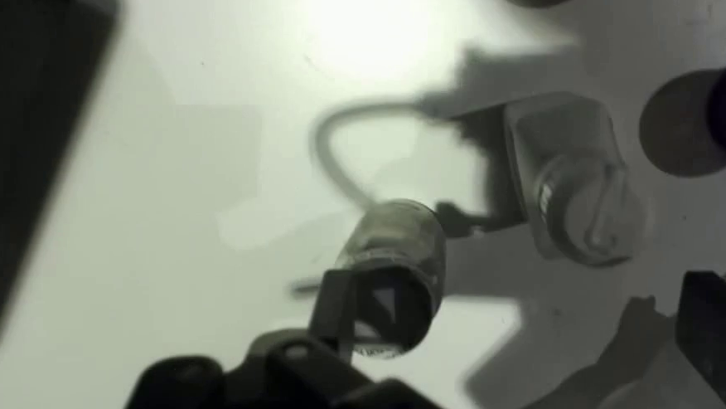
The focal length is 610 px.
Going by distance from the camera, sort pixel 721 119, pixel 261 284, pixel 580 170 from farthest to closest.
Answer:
1. pixel 261 284
2. pixel 721 119
3. pixel 580 170

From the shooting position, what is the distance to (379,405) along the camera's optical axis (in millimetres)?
92

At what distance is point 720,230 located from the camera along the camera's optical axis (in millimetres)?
278

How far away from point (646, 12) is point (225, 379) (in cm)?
24.1

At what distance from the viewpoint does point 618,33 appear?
0.27 metres

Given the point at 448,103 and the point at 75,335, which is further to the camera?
the point at 75,335

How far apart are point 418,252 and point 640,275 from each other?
12.8 centimetres

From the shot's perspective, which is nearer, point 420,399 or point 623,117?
point 420,399

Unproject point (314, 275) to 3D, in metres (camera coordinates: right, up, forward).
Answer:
(-0.025, -0.037, 0.318)

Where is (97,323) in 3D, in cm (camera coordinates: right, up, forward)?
(-14.6, -6.6, 34.7)

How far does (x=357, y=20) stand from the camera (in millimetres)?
283

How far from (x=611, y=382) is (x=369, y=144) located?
17.4 cm

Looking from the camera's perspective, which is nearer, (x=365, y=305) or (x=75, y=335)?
(x=365, y=305)

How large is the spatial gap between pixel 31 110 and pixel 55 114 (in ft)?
0.04

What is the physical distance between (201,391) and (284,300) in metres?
0.22

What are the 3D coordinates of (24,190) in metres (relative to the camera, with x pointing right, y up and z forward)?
(-0.177, 0.007, 0.333)

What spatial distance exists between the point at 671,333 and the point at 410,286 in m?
0.16

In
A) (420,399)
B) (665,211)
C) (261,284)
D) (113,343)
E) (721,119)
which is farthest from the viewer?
(113,343)

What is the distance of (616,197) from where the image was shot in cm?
16.9

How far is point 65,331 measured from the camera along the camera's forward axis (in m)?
0.35

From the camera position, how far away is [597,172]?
0.554ft

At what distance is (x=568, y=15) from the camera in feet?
0.88

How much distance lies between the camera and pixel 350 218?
0.31m
